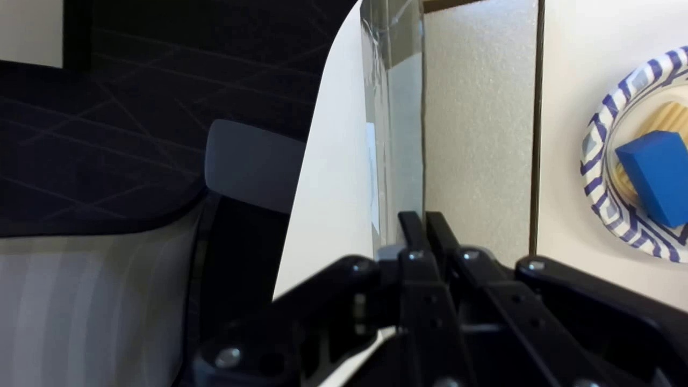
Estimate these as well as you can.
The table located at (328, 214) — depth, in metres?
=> 0.383
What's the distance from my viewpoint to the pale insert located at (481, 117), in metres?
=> 0.273
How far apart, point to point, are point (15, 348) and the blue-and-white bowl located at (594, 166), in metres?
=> 0.659
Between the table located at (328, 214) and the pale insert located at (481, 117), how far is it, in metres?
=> 0.172
